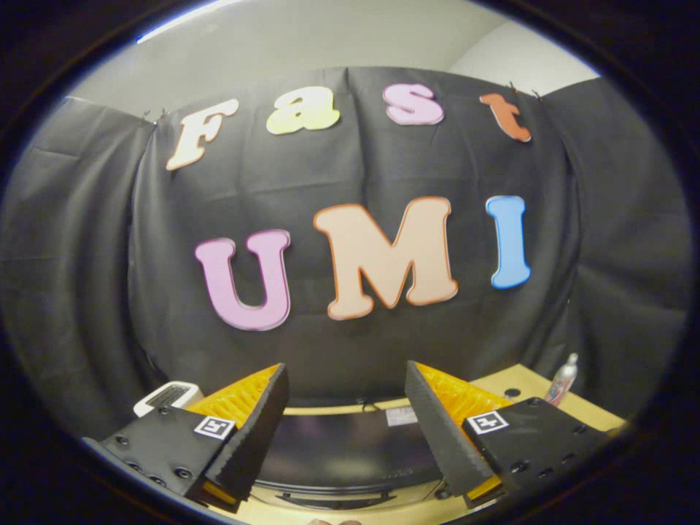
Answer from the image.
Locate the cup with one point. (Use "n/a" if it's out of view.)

n/a

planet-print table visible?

No.

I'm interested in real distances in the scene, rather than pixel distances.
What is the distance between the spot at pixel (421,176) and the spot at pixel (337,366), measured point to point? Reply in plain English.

Just about 640 mm.

